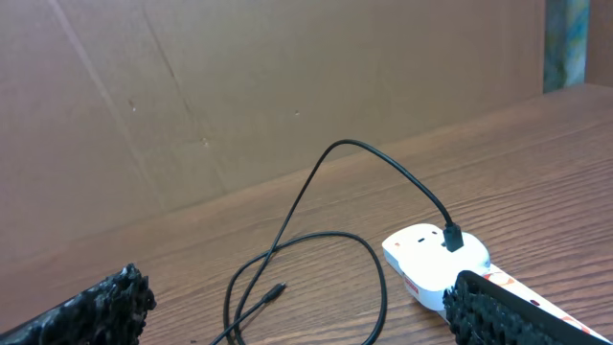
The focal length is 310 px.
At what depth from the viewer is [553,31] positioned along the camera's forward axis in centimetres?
57.0

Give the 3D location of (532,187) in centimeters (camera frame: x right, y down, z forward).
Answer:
(28.7, 2.0, 38.7)

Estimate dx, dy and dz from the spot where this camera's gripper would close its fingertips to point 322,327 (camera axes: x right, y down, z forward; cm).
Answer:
(1.8, 11.9, 21.0)

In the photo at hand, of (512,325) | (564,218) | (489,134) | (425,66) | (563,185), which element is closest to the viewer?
(512,325)

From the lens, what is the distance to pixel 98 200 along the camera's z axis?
2.173 feet

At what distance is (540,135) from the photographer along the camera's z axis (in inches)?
19.15

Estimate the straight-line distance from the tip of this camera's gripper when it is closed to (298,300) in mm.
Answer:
271

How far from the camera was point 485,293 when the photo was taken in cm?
7.9

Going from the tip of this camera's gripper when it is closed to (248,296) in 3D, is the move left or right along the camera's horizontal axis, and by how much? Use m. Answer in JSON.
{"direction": "left", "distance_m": 0.066}

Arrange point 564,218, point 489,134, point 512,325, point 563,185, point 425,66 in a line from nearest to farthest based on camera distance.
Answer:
point 512,325 < point 564,218 < point 563,185 < point 489,134 < point 425,66

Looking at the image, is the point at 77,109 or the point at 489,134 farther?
the point at 77,109

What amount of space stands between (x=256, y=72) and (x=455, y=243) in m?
0.458

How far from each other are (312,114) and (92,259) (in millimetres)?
509

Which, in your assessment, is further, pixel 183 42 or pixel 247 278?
pixel 183 42

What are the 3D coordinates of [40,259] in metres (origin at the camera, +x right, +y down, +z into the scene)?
(-0.576, 0.193, 0.674)

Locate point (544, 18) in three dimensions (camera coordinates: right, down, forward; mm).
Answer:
(439, -278, 561)

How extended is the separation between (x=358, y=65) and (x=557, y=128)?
1.117 ft

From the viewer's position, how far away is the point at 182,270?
0.465 m

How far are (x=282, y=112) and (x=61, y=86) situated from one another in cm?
41.3

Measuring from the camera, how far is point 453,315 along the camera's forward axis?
9.6 centimetres

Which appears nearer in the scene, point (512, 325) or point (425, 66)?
point (512, 325)

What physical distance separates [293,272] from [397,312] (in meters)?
0.138

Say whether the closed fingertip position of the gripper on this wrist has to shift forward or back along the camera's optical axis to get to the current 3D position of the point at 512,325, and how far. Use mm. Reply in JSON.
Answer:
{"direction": "back", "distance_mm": 26}

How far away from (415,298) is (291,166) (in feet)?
1.309

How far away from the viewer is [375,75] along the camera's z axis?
0.588m

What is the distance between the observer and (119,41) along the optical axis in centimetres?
55.0

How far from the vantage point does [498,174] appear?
1.413ft
